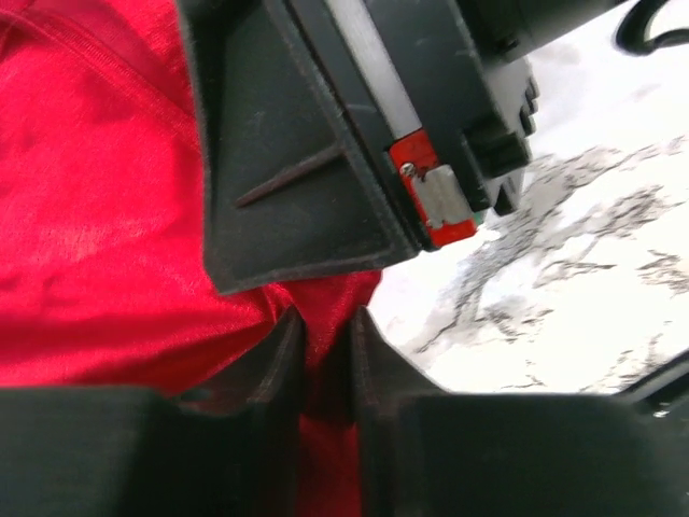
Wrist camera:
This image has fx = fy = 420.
Relative to the gripper, how far over to the left or right is the cloth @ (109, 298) (mm)? Reply in plain English.
About 74 mm left.
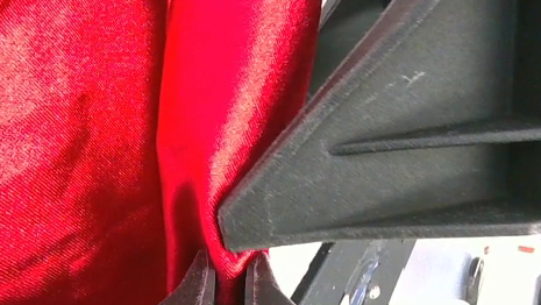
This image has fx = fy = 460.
Relative to the gripper, how far over to the left or right is the cloth @ (87, 82) (mm)? Reply in plain English.
About 37 mm left.
